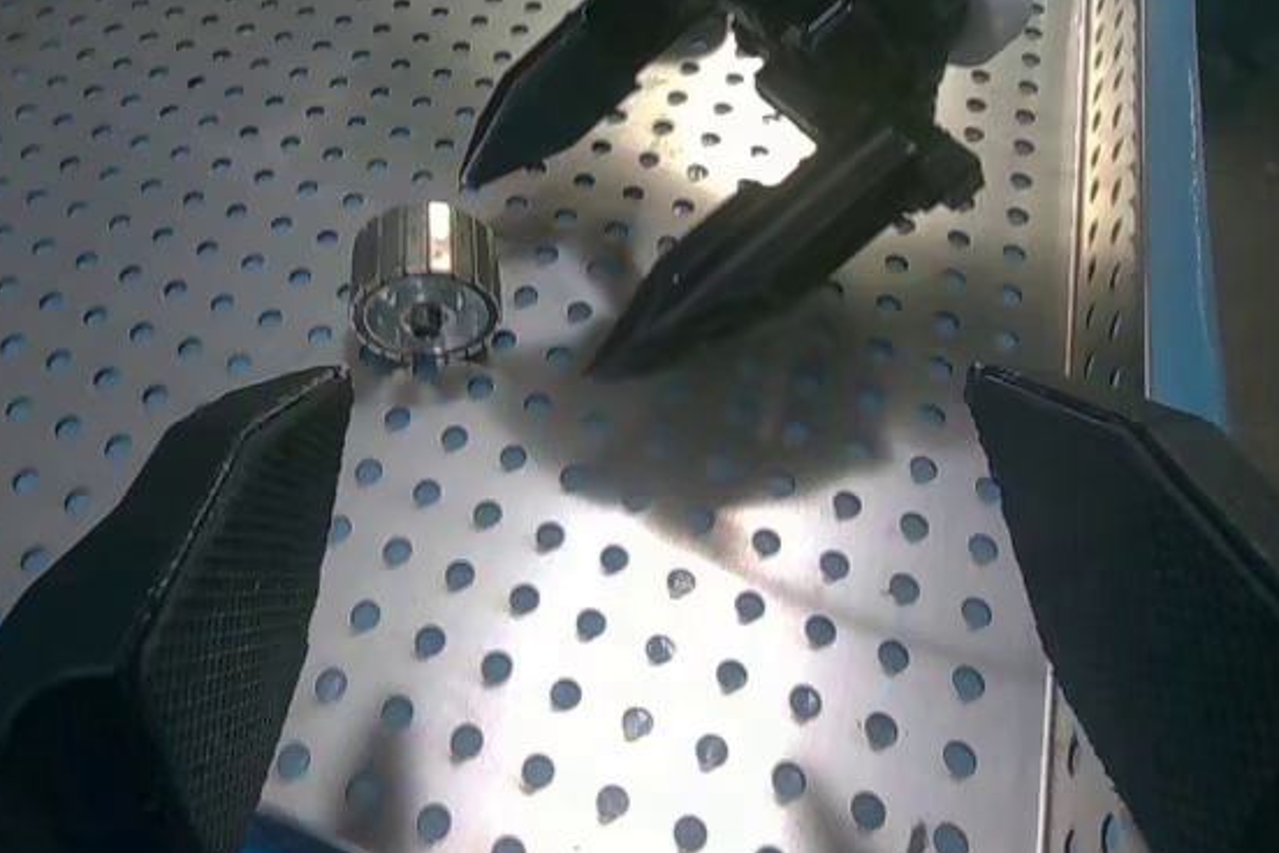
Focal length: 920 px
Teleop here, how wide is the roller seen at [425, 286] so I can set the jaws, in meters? The roller seen at [425, 286]: about 0.033 m.
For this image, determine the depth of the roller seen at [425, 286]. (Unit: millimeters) 207 mm or so.
